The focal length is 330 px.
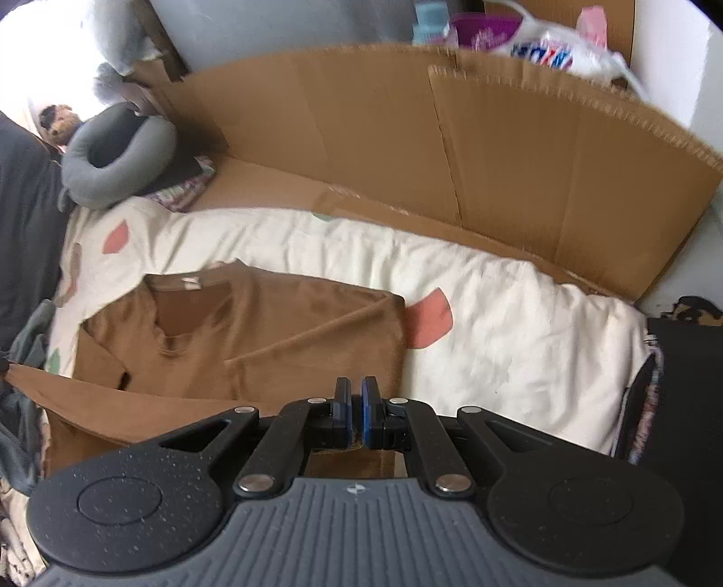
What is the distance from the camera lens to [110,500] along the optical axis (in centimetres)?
4.1

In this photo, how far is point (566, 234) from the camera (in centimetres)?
27.9

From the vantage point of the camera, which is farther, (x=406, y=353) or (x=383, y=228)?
(x=383, y=228)

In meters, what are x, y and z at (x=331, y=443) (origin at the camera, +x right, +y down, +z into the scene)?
(-0.008, 0.041, 0.092)

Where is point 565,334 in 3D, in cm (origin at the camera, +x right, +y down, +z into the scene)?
(19.2, 2.8, 27.0)

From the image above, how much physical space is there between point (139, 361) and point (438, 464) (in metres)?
0.471

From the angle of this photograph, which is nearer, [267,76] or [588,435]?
[588,435]

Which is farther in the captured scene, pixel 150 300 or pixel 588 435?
pixel 150 300

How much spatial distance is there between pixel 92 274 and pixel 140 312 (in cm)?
21.4

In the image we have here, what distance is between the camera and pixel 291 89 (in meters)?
0.377

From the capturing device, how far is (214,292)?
0.417m

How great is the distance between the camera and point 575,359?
261 mm

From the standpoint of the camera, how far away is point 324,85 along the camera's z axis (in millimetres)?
340

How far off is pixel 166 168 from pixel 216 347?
0.445 metres

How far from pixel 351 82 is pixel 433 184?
15.0 centimetres

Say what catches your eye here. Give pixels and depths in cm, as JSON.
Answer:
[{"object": "brown shirt", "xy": [271, 334], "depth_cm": 36.6}, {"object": "bed", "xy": [520, 316], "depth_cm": 29.9}]

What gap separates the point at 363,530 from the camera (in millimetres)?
45

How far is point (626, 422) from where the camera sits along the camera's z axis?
0.623 feet
